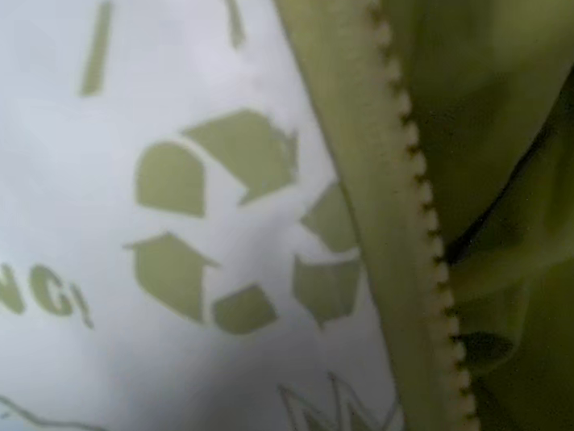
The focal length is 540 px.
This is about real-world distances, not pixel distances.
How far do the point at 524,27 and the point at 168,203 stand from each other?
0.068 metres

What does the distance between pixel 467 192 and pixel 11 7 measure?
7.9 centimetres

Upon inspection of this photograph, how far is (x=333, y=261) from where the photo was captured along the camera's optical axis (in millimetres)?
72

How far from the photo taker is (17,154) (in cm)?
8.8

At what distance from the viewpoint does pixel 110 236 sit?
0.085m

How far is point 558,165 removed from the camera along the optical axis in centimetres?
9.6

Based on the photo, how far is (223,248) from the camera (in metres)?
0.078

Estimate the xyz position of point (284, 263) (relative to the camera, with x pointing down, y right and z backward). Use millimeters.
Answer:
(6, 0, -75)

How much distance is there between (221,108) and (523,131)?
6.1cm

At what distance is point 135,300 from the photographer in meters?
0.087

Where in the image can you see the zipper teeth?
[416,164]

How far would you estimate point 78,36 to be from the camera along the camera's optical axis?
7.8 cm

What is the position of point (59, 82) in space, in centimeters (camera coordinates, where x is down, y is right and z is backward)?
(-1.6, -2.9, -8.1)

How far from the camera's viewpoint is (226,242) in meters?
0.077

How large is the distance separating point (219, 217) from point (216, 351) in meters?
0.020
